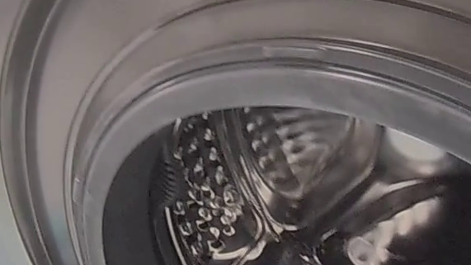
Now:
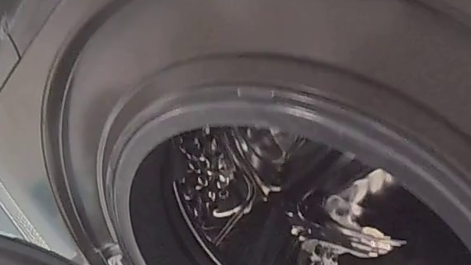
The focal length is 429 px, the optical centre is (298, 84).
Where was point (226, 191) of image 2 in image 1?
[231, 227]
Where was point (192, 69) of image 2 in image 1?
[196, 20]
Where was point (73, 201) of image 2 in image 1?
[37, 221]
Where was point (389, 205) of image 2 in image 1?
[422, 250]
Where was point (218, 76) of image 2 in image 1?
[234, 27]
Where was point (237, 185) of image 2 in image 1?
[244, 221]
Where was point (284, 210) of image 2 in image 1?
[299, 254]
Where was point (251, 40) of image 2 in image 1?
out of view
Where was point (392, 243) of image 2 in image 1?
out of view
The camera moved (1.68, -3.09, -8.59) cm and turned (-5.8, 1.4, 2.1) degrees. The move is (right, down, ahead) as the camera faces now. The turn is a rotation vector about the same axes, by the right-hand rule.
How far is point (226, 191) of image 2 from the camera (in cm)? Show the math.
Same point in image 1: (231, 227)
Lens distortion: small
With the camera's turn undone = (231, 227) rotated by (5.8, -1.4, -2.1) degrees = (227, 183)
Parallax in y = 183 - 191 = -8 px, too small to triangulate
Depth by eye ≈ 63.2 cm
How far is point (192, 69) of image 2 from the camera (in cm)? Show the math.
Same point in image 1: (196, 20)
Lens distortion: small
With the camera's turn undone = (196, 20) rotated by (5.8, -1.4, -2.1) degrees = (180, -22)
Parallax in y = -22 - 69 = -91 px
Pixels from centre = -22 - 84 = -106 px
Depth = (focal length × move down - pixels from centre × move ahead) / parallax = (429 × (-3.09) - (-106) × (-8.59)) / (-91) = (-1325.61 - 910.54) / (-91) = -2236.15 / (-91) = 24.6 cm
